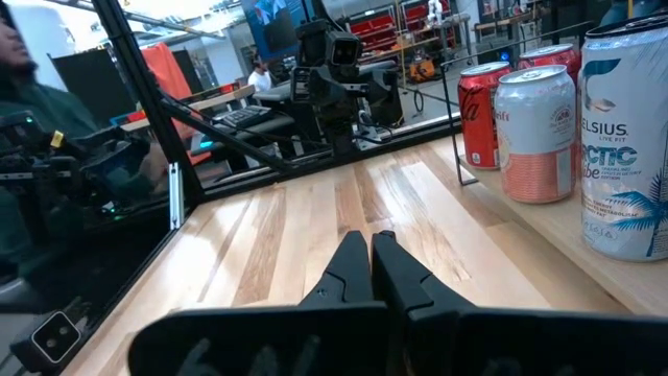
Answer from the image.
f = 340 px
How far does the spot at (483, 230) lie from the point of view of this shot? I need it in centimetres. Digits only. 37.7
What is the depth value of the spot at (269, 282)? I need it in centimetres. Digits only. 39.8
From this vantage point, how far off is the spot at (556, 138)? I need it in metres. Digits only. 0.303
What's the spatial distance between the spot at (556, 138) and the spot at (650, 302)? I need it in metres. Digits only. 0.154
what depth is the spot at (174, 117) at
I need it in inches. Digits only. 28.4
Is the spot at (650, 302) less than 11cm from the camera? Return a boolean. false
